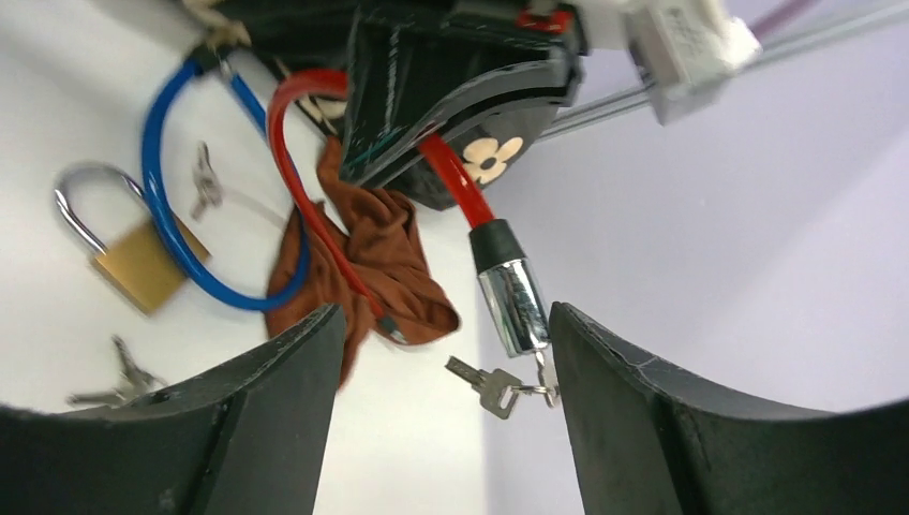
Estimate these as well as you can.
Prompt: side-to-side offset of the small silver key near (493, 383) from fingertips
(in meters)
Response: Approximately 0.020 meters right.

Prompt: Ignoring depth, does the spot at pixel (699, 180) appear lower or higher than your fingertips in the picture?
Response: In the picture, the spot at pixel (699, 180) appears higher than the fingertips.

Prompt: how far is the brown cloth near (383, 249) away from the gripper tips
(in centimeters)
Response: That's about 41.7 centimeters.

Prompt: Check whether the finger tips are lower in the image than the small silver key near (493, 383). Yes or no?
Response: No.

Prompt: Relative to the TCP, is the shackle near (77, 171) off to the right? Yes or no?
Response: no

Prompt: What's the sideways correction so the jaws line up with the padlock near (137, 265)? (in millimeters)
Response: Around 211 millimeters left.

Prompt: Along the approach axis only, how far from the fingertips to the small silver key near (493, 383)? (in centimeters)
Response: Something like 0.6 centimeters.

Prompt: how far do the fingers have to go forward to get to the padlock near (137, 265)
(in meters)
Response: 0.111 meters more.

